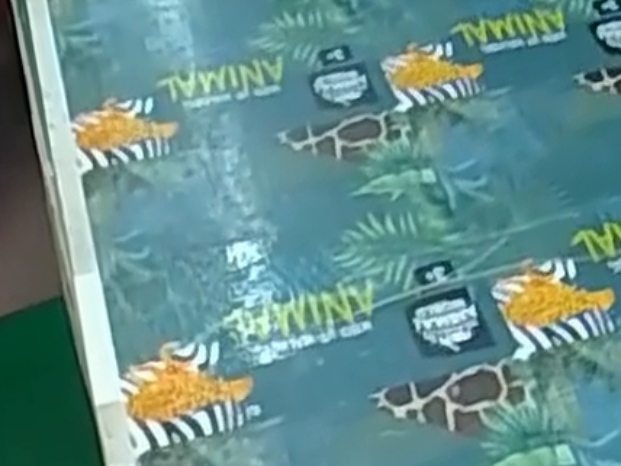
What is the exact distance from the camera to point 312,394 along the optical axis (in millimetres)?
402

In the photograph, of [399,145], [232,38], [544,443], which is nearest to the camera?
[544,443]

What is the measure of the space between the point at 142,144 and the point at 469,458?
0.20 metres

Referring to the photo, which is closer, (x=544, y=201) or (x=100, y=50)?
(x=544, y=201)

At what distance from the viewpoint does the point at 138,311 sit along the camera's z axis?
1.392ft

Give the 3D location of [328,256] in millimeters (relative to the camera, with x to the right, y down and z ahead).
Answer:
(7, 9, 440)

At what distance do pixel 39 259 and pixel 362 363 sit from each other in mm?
1068

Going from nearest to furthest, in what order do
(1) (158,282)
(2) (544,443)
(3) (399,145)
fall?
1. (2) (544,443)
2. (1) (158,282)
3. (3) (399,145)

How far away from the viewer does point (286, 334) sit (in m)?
0.42

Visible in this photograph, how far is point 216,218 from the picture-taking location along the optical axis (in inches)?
17.89

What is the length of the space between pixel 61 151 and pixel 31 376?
78.2cm

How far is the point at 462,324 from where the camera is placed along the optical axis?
0.42 metres

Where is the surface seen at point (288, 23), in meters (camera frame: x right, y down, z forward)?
(-0.011, -0.102, 0.535)

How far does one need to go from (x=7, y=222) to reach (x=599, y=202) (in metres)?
1.04

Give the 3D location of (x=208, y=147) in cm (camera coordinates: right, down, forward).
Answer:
(-4.4, -3.7, 48.3)

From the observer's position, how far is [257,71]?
0.51 metres

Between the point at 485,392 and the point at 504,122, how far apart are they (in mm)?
140

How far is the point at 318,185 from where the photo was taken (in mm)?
469

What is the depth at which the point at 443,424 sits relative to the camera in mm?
392

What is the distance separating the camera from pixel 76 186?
471 mm

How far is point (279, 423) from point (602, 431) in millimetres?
115

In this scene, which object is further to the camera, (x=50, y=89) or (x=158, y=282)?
(x=50, y=89)

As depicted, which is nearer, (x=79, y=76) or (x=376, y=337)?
(x=376, y=337)
